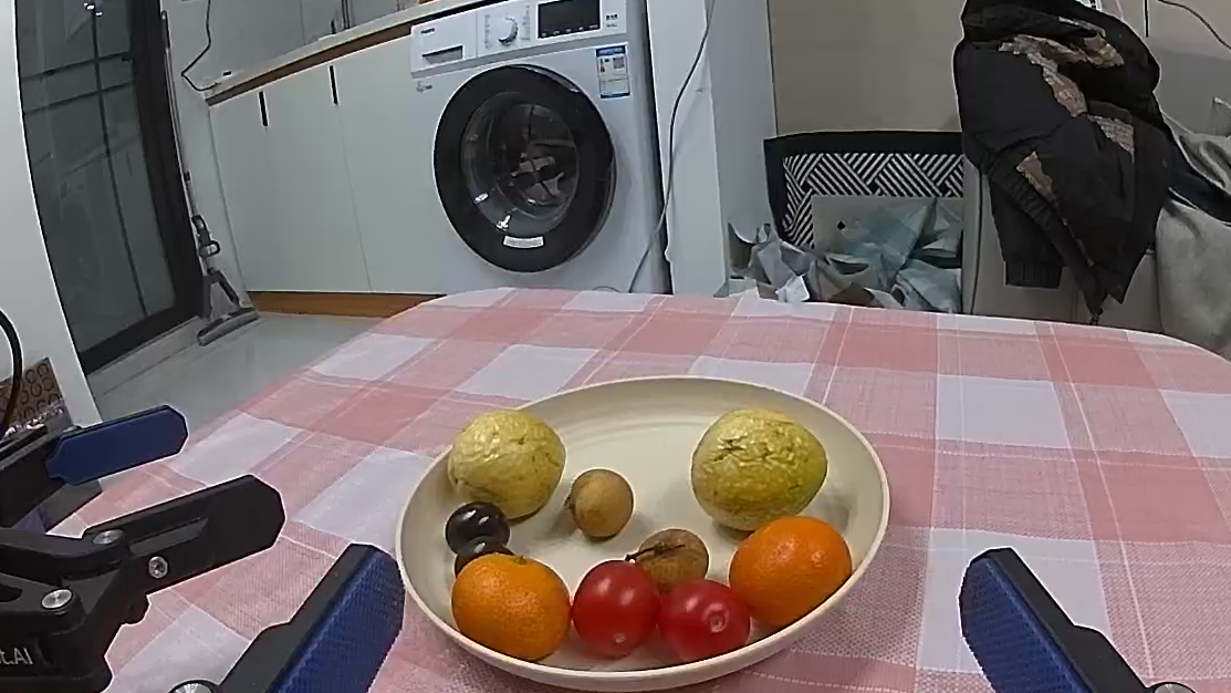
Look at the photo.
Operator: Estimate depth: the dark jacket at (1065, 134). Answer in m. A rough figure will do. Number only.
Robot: 0.84
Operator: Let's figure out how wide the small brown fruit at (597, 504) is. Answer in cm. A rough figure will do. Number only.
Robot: 3
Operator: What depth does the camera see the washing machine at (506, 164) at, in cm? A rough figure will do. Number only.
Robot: 161
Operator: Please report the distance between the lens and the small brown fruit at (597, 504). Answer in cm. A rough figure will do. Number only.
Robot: 26
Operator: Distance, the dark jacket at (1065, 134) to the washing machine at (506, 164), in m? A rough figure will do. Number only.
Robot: 1.28
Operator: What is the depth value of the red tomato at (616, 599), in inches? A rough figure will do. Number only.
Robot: 8
